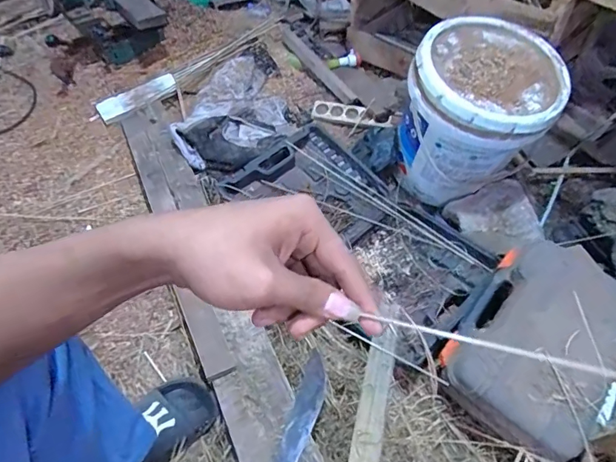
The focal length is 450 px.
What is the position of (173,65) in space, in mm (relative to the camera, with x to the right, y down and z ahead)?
(-406, -500, 1339)

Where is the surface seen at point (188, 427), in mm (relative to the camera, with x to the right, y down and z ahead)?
(-192, 316, 724)

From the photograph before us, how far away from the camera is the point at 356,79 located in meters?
1.436

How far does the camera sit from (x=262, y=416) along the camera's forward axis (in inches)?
28.16

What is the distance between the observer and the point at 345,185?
1.088 meters

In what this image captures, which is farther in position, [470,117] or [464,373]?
[470,117]

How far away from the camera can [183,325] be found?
2.863ft

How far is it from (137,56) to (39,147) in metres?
0.391

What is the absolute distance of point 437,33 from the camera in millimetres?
935

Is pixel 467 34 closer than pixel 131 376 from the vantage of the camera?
No

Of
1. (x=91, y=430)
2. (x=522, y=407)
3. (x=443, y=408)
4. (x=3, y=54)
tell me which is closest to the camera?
(x=91, y=430)

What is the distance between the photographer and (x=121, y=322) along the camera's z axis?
0.874m

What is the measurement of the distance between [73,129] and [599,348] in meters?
1.305

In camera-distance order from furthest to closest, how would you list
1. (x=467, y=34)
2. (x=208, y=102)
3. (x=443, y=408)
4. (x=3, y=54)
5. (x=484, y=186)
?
(x=3, y=54)
(x=208, y=102)
(x=484, y=186)
(x=467, y=34)
(x=443, y=408)

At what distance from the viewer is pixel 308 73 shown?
146.0cm

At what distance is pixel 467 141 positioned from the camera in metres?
0.899

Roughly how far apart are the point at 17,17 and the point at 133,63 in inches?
21.99

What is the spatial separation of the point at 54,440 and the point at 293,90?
1094mm

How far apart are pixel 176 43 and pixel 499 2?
2.929 feet

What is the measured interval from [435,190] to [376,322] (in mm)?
870

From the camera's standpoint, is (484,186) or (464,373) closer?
(464,373)

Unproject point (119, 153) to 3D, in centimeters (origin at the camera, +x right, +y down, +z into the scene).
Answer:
(-49.8, -20.6, 117.0)

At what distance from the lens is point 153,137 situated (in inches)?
45.12
